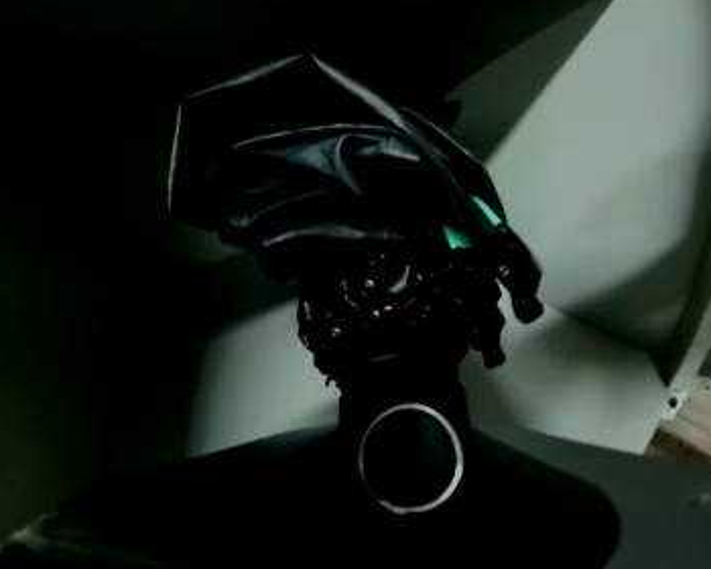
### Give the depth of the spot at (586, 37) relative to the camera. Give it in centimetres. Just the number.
9.7

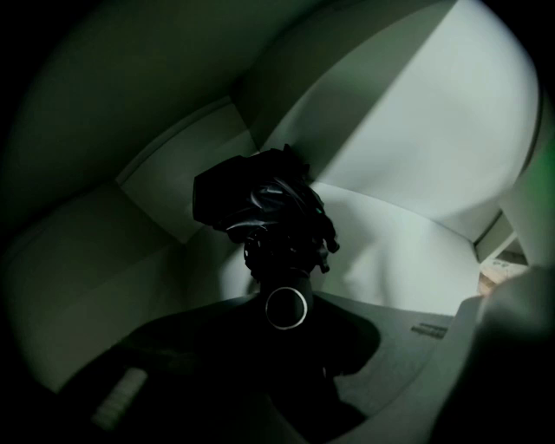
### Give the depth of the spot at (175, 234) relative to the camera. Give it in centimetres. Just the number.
23.6

